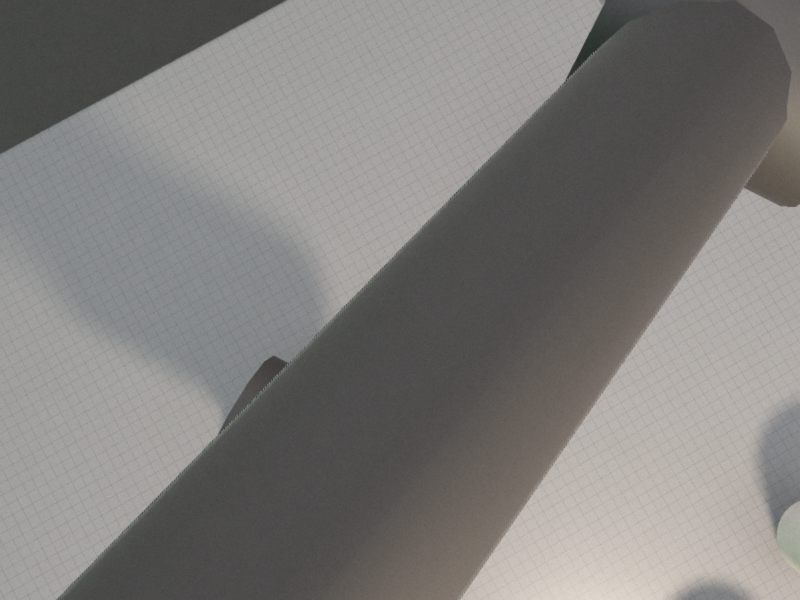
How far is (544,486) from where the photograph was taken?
709 mm

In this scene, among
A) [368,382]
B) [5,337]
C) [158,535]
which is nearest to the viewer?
[158,535]

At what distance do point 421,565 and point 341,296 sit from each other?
0.518 metres

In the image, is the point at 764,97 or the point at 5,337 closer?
the point at 764,97

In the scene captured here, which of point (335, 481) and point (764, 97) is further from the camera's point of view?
point (764, 97)

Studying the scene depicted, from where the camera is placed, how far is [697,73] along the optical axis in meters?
0.311

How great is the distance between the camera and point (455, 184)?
732 mm

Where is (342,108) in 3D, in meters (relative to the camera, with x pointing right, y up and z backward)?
(-0.044, 0.146, -0.739)

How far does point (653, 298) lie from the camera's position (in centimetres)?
28.2

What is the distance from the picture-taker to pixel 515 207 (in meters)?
0.267

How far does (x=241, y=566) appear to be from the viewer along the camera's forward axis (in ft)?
0.639

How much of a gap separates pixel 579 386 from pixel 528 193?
0.183 feet

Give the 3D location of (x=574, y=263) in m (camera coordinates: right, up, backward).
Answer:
(0.046, 0.010, -0.258)

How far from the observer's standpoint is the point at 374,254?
2.386 ft

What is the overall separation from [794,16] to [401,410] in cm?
21.6

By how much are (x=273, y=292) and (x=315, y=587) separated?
0.538 m

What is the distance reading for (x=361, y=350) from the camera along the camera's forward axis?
9.19 inches

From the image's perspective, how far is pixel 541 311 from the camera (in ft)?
0.810

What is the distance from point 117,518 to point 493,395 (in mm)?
547

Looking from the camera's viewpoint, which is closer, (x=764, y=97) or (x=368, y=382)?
(x=368, y=382)

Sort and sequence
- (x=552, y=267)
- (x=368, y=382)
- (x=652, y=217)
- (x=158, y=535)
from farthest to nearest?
(x=652, y=217)
(x=552, y=267)
(x=368, y=382)
(x=158, y=535)

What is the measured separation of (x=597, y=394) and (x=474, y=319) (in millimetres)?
49

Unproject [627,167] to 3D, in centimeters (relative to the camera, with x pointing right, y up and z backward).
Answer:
(6.6, 3.8, -28.1)
